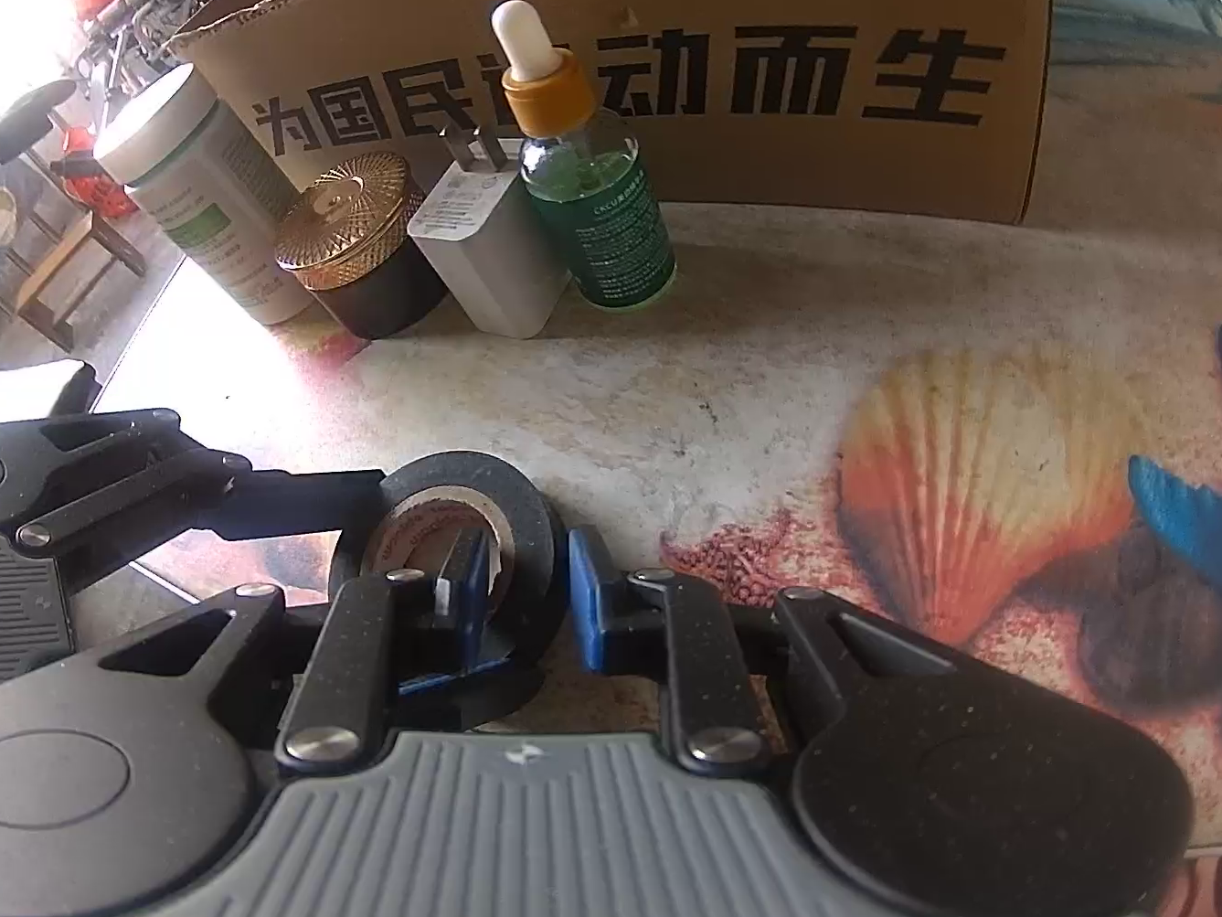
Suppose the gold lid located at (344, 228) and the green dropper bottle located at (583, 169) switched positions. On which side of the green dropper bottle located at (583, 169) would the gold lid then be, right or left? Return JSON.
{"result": "right"}
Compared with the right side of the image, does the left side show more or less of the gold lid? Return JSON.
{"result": "more"}
